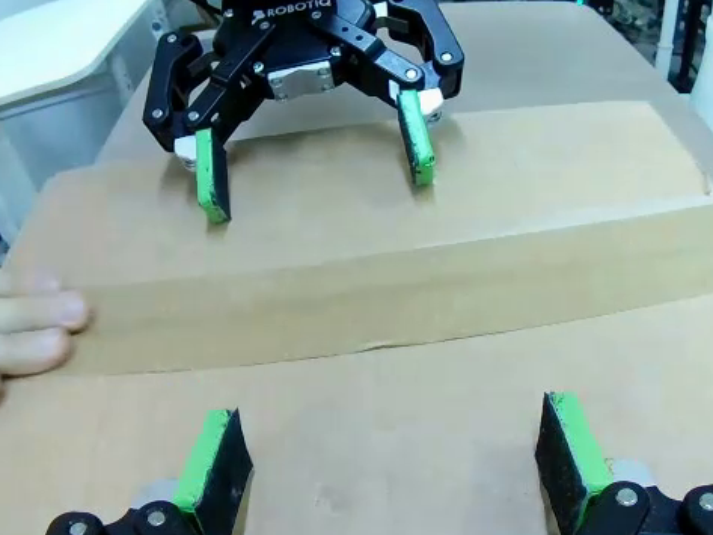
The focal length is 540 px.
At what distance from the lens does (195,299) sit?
196 mm

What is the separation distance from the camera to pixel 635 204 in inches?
8.02

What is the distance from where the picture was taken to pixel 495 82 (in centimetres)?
50.7

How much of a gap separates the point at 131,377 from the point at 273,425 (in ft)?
0.184

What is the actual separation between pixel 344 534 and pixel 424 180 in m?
0.142

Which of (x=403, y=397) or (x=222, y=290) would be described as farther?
(x=222, y=290)

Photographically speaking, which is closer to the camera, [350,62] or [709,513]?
[709,513]

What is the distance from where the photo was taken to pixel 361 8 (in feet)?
0.728

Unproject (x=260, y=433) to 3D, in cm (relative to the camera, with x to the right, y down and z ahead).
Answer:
(-2.9, 4.9, 15.4)

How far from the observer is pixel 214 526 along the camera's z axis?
10.6cm

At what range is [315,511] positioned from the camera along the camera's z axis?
5.29 inches

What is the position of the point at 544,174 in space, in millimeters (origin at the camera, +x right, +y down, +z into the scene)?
(81, -40, 222)

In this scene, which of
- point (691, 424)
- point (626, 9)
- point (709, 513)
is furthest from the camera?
point (626, 9)

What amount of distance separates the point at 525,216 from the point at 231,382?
126 millimetres

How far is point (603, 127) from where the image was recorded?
9.55 inches

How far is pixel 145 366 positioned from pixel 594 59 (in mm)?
559

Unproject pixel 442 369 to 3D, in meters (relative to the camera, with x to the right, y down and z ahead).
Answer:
(0.026, 0.031, 0.163)

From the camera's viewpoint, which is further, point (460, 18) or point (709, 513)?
point (460, 18)

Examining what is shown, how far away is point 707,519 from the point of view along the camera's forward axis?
3.02 inches

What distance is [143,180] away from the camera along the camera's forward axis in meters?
0.255

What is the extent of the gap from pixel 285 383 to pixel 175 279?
0.068 metres

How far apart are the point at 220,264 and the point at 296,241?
1.20 inches

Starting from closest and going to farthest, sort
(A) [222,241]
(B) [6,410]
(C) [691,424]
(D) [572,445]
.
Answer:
(D) [572,445], (C) [691,424], (B) [6,410], (A) [222,241]
